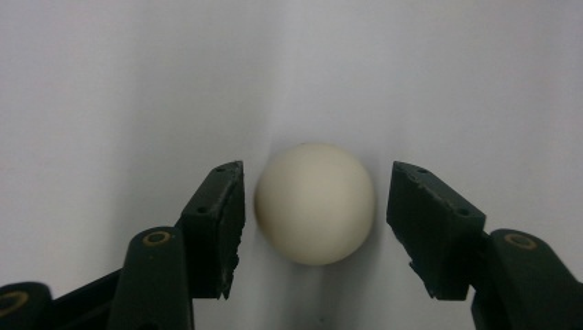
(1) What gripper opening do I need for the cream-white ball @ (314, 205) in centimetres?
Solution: 3.9 centimeters
